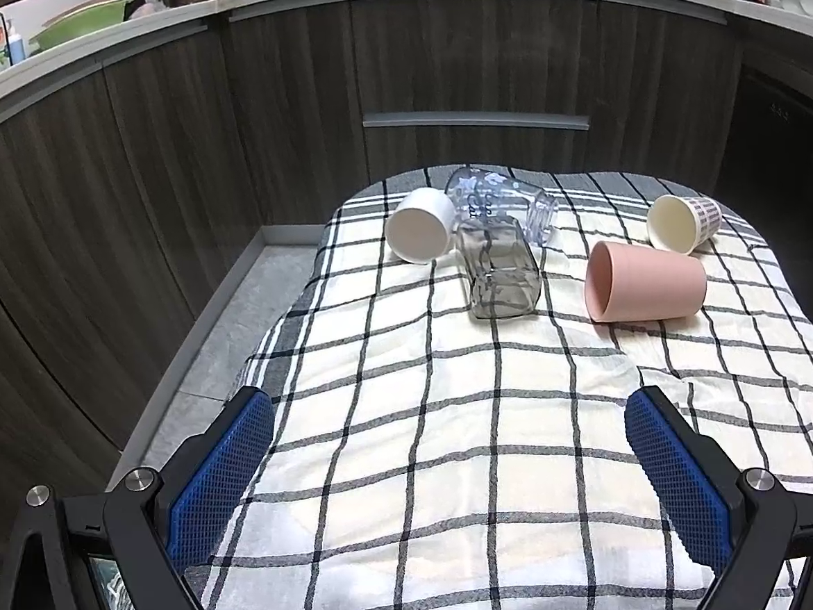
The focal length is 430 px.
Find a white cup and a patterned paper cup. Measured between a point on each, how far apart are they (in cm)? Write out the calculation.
White cup: at (420, 233), depth ≈ 44.8 cm
Patterned paper cup: at (684, 223), depth ≈ 44.2 cm
Difference across the image ≈ 30.4 cm
Depth difference = 44.8 − 44.2 = 0.6 cm
Straight-line distance = √(difference across the image² + depth difference²) = √(30.4² + 0.6²) = 30.4 cm
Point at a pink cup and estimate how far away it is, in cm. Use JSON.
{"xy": [647, 282], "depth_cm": 35.2}
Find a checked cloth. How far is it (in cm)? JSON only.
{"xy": [496, 465], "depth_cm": 27.8}
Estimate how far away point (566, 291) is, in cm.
42.9
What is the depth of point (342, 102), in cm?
105.9
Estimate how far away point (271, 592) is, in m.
0.197
